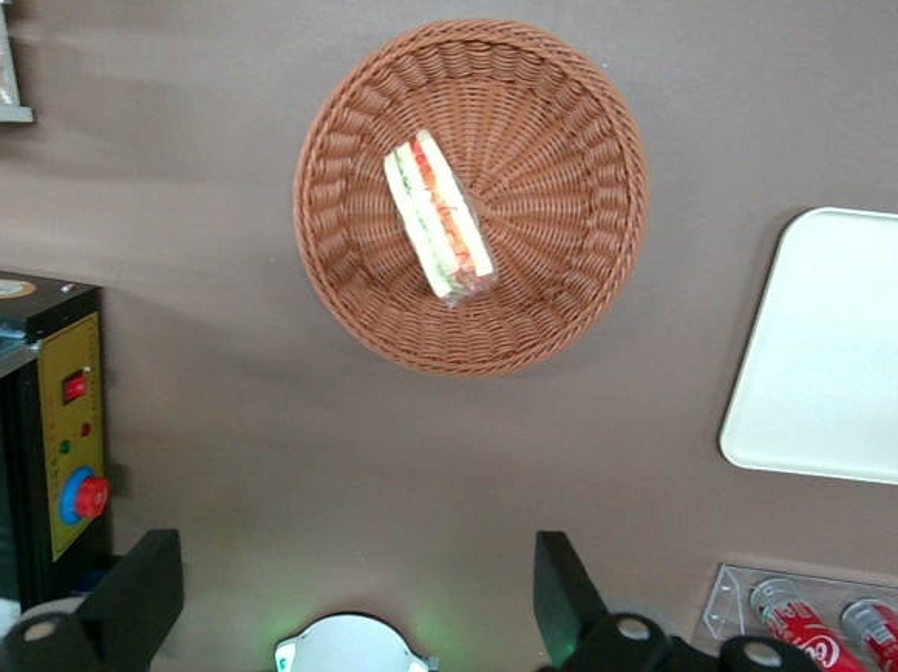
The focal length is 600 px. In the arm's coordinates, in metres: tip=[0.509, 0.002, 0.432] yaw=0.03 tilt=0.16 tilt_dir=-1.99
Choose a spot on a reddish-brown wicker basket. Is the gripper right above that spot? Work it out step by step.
Reddish-brown wicker basket: pixel (532, 127)
Where the gripper would land: (422, 267)
Offset right in the picture ~ 0.096 m
Offset up in the picture ~ 0.122 m
Picture right, in the arm's axes = (cos(yaw), sin(yaw)) = (cos(0.03), sin(0.03)) = (1.000, 0.030)
Picture up, in the arm's axes = (-sin(yaw), cos(yaw)) = (-0.030, 1.000)
Move = offset right * picture right + offset up * picture up = 0.096 * (1.000, 0.030) + 0.122 * (-0.030, 1.000) = (0.092, 0.125) m
Goal = tip + move = (0.509, 0.002) + (0.092, 0.125) = (0.601, 0.127) m
Distance to move = sqrt(0.092**2 + 0.125**2) = 0.155 m
Lined up (within 0.02 m)? 0.155 >= 0.02, so no
